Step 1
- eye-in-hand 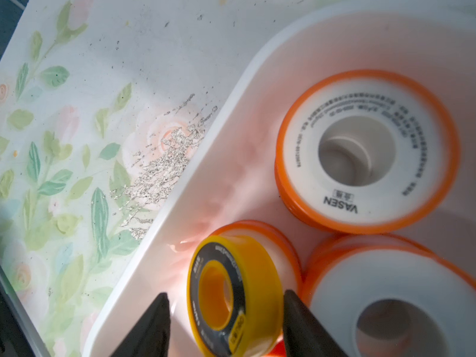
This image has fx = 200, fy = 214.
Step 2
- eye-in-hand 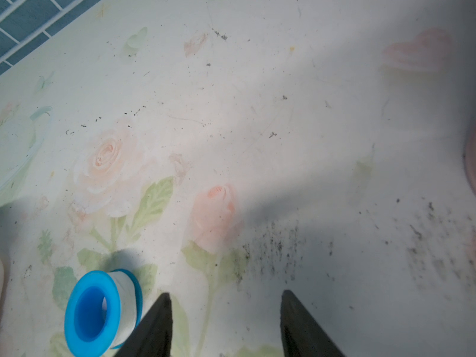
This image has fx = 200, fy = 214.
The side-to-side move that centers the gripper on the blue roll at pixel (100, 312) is 98mm left.
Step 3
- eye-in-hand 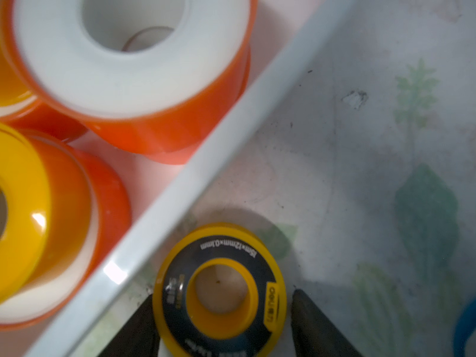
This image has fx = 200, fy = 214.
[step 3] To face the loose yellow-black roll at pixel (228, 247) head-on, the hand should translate 3mm right and 26mm up.
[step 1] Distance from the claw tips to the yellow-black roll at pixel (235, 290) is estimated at 17mm.
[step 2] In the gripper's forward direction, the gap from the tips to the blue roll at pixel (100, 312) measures 39mm.
